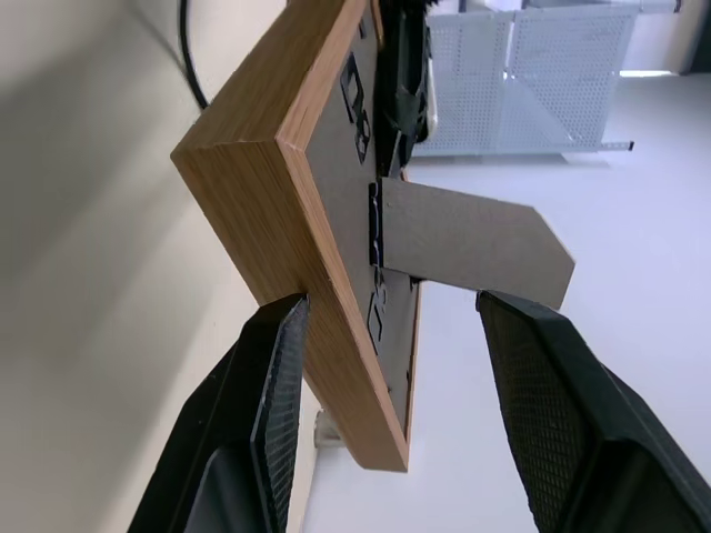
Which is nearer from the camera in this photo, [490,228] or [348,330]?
[348,330]

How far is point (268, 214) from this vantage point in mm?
89

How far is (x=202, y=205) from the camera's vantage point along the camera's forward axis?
0.302 feet

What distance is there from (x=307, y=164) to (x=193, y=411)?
0.165 feet

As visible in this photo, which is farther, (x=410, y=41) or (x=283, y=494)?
(x=410, y=41)

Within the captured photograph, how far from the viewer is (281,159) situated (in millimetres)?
78

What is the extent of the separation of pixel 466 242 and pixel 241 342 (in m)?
0.11

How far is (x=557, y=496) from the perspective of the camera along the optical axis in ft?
0.22

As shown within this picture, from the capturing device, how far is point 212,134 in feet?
0.28

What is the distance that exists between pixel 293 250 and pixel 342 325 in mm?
28

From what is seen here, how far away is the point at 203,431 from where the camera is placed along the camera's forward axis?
6.1 cm

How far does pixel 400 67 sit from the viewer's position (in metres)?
0.16

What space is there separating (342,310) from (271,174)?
4.0 centimetres

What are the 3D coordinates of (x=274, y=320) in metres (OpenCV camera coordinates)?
(-0.014, 0.010, 0.081)

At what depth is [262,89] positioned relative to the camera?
9.3cm

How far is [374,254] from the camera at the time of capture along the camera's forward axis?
15.1 cm

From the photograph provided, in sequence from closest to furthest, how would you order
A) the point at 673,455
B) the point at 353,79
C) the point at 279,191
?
the point at 673,455, the point at 279,191, the point at 353,79

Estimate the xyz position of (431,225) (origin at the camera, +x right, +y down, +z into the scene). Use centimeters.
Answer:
(3.0, -1.5, 16.3)

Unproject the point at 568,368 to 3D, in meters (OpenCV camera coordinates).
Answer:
(0.033, 0.016, 0.067)

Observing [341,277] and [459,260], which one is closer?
[341,277]

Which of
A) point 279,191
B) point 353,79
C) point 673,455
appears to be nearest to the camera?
point 673,455

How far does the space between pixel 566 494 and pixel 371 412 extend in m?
0.09

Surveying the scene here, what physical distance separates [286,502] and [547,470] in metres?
0.04
